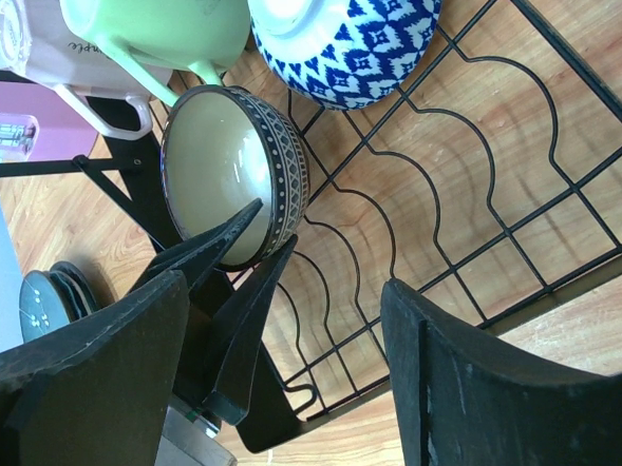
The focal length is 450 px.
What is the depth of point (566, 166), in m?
0.220
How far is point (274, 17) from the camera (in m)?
0.228
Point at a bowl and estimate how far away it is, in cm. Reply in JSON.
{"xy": [343, 28], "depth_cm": 21.6}
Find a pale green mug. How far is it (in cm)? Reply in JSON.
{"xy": [169, 21], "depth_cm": 27.7}
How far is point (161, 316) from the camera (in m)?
0.122
